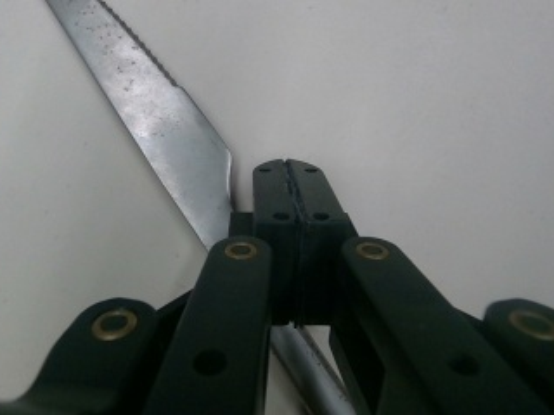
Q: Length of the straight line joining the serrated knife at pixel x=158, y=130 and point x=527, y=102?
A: approx. 121 mm
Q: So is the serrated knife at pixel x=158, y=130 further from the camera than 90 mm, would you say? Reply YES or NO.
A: YES
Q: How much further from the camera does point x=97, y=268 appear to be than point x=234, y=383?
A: approx. 60 mm
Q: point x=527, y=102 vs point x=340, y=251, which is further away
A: point x=527, y=102
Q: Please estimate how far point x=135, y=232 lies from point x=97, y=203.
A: approx. 14 mm
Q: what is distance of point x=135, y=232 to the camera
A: approx. 108 mm
